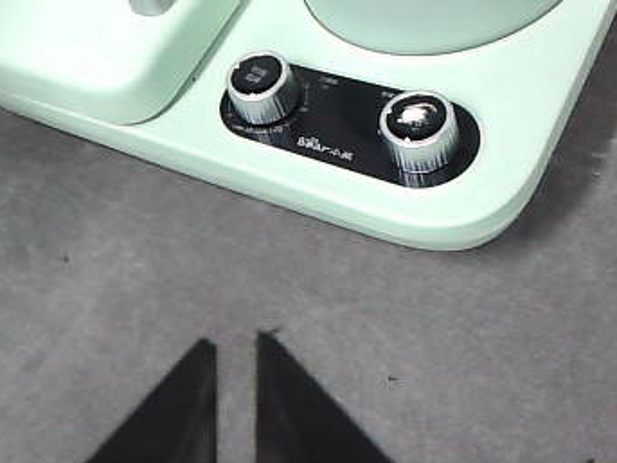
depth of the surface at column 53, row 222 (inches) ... 18.7
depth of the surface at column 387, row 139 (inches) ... 14.3
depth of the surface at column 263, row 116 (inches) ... 15.6
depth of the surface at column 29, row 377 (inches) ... 16.7
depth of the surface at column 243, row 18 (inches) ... 17.6
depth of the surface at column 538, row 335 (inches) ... 14.9
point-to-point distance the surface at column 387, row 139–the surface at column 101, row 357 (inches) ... 7.4
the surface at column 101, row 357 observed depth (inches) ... 16.6
